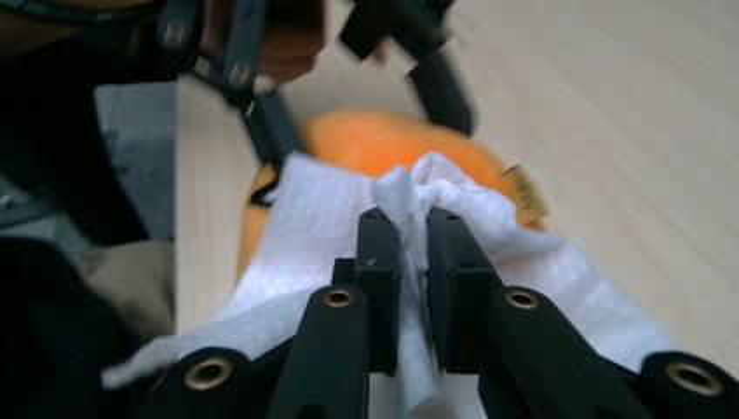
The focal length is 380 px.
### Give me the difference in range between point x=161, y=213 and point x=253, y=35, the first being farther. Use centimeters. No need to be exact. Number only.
98

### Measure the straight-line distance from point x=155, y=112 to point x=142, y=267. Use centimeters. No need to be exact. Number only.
131

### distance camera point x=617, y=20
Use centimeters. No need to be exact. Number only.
37

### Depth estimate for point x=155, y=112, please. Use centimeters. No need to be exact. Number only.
140

